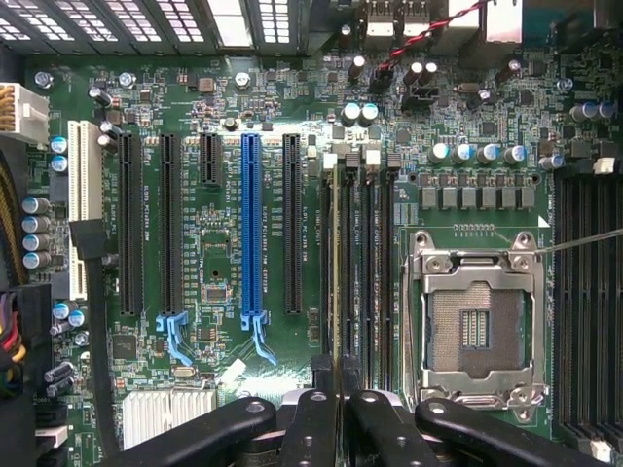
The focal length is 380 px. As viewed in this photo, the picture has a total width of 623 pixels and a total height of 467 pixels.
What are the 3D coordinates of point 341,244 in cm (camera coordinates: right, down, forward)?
(1.6, 0.3, 19.7)

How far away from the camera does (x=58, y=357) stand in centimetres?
19.5

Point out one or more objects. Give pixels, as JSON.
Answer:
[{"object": "ram", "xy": [336, 263]}]

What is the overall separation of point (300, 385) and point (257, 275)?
63mm

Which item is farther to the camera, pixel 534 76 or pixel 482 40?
pixel 534 76

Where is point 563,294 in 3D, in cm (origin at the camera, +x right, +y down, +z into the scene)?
(13.5, 3.0, 20.3)

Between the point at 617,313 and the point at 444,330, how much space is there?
9.5cm

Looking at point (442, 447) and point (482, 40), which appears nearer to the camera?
point (442, 447)

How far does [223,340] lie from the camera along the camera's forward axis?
198 mm

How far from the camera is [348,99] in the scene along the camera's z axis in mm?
199

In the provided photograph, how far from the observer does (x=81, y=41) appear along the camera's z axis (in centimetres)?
18.1

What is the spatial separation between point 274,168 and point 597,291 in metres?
0.183

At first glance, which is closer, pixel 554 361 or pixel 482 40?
pixel 482 40

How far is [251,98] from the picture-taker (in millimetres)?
197

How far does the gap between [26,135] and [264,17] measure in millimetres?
123

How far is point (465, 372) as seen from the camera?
199mm

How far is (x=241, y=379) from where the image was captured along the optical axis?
199 mm

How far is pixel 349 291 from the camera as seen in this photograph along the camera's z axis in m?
0.198
